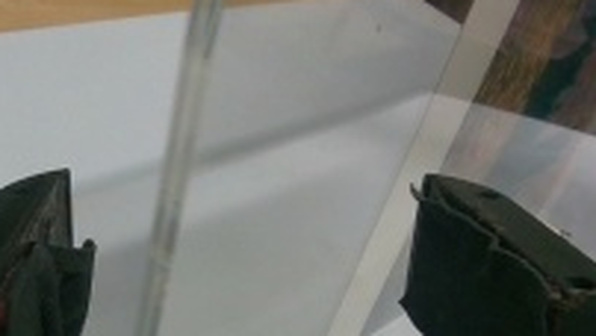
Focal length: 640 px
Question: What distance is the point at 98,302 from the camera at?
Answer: I'd estimate 9.5in.

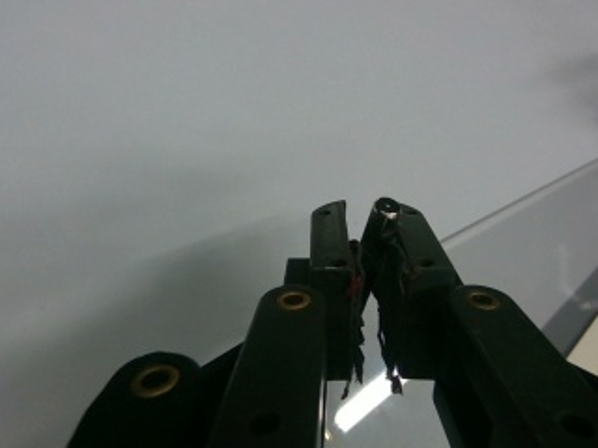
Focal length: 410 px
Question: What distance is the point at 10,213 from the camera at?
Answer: I'd estimate 4.8in.

